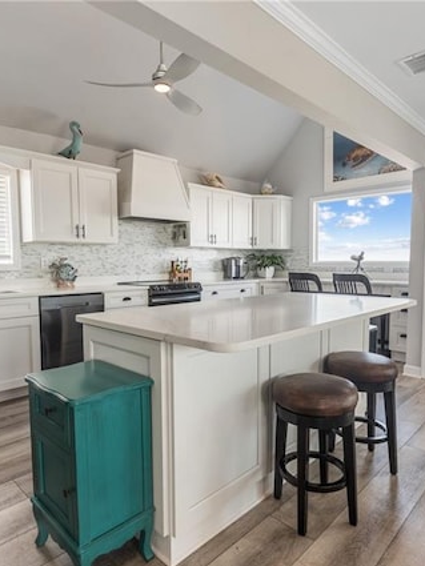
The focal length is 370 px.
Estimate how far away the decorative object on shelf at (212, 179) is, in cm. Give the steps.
Edge pixels: (199, 176), (224, 182)
Real size ≈ 38.2 cm
Size in pixels = √((224 - 199)² + (182 - 176)²) = 26 px
Distance = focal length × real size / size in pixels = 370 × 38.2 / 26 = 543.6 cm
